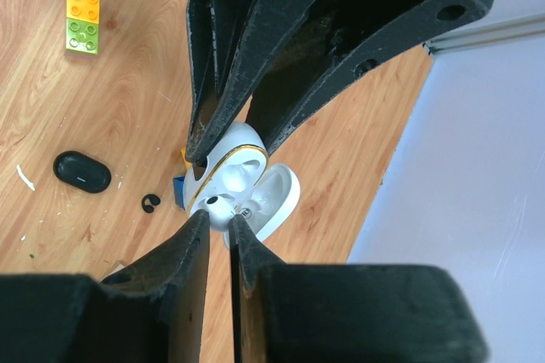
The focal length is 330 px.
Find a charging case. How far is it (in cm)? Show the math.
Pixel: (255, 188)
Opposite edges: (206, 158), (277, 227)
Span in the image = √((277 − 206)² + (227 − 158)²) = 99 px
Physical span ≈ 4.5 cm
Distance from the camera = focal length × physical span ÷ span in the image = 330 × 4.5 ÷ 99 = 15.0 cm
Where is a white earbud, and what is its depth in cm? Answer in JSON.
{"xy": [219, 209], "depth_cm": 14.9}
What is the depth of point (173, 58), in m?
0.436
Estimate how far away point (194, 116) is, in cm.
15.4
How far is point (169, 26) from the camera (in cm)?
42.6
